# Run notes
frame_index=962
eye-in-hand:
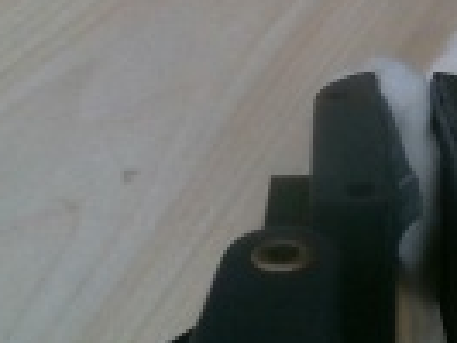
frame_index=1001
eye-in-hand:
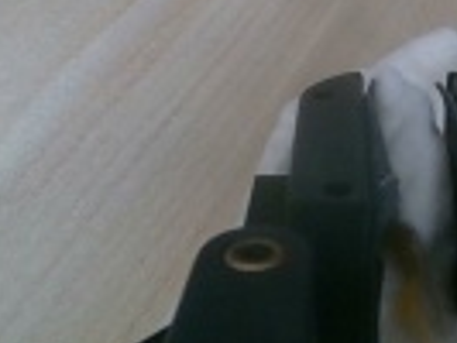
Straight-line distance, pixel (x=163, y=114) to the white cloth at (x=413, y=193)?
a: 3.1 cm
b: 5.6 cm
b
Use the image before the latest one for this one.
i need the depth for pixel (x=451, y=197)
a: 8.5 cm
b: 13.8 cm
a
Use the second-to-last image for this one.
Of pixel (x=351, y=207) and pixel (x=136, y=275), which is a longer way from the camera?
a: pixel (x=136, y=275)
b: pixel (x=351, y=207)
a
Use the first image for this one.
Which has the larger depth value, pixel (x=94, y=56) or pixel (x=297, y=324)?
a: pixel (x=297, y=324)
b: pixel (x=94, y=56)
b
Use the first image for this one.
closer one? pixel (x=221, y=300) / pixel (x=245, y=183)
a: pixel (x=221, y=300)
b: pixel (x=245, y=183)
a
